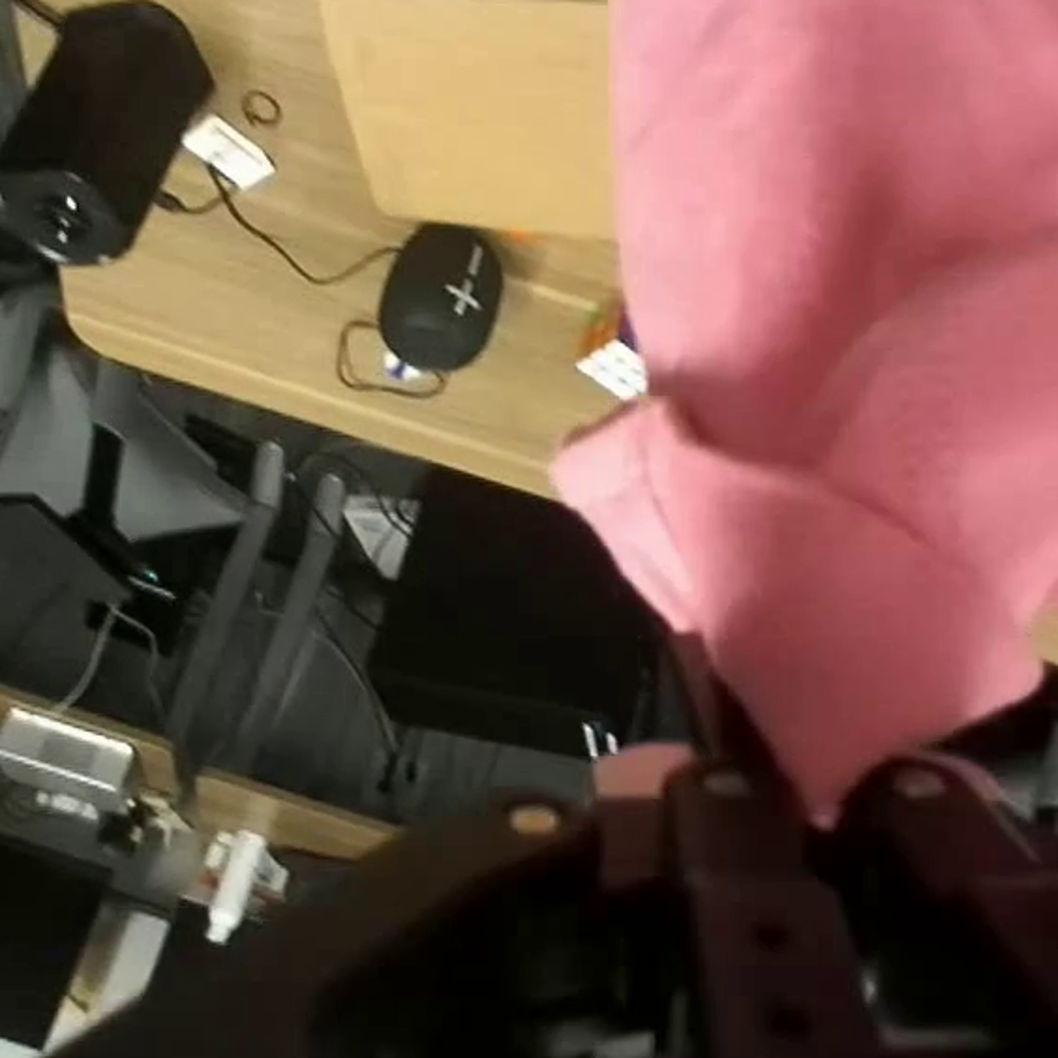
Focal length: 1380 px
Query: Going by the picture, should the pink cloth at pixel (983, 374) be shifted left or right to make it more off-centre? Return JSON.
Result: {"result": "right"}
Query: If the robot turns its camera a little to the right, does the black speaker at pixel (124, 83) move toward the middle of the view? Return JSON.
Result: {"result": "no"}
